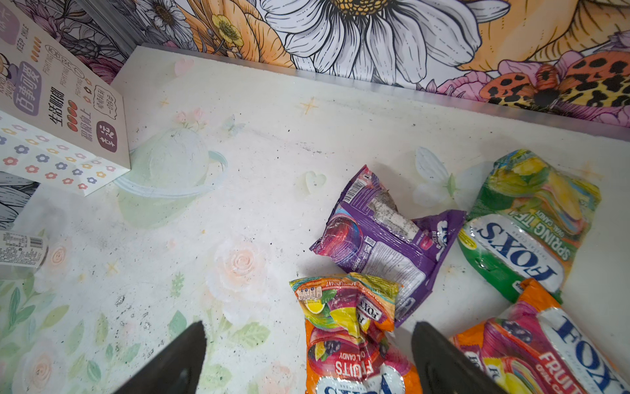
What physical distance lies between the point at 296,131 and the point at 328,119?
0.186 feet

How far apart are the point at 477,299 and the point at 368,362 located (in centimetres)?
14.5

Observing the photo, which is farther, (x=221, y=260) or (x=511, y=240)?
(x=221, y=260)

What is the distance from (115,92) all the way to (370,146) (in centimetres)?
57.6

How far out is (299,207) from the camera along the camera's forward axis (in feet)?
1.094

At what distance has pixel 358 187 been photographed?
279 millimetres

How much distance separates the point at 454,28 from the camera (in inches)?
10.65

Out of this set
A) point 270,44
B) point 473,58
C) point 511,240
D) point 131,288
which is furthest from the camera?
point 270,44

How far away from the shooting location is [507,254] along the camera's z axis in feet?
0.733

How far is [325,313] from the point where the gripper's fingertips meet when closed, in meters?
0.165

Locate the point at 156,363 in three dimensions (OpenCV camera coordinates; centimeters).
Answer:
(-4.9, 4.6, 7.1)

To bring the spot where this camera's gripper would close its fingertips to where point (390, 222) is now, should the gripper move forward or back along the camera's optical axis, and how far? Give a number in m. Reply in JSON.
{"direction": "forward", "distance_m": 0.147}

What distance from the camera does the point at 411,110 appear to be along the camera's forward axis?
0.340 meters

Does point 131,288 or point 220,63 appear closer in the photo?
point 131,288

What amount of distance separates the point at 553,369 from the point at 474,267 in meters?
0.095

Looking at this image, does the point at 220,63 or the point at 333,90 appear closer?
the point at 333,90

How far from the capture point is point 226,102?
1.423 ft

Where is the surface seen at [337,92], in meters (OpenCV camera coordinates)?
(0.050, -0.187, 0.380)

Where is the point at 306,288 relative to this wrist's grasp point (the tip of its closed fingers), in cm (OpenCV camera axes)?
(-0.2, 3.8, 16.8)

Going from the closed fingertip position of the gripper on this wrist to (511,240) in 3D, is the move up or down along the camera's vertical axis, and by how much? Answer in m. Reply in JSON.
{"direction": "up", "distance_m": 0.021}

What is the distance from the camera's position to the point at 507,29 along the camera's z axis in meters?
0.250

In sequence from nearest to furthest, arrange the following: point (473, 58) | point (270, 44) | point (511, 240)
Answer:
point (511, 240)
point (473, 58)
point (270, 44)

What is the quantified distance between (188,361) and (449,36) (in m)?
0.394

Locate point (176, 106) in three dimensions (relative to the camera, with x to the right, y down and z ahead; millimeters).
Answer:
(-277, -201, 463)

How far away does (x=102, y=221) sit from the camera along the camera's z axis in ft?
1.365

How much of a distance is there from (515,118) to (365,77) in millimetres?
231

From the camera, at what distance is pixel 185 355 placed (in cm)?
7.8
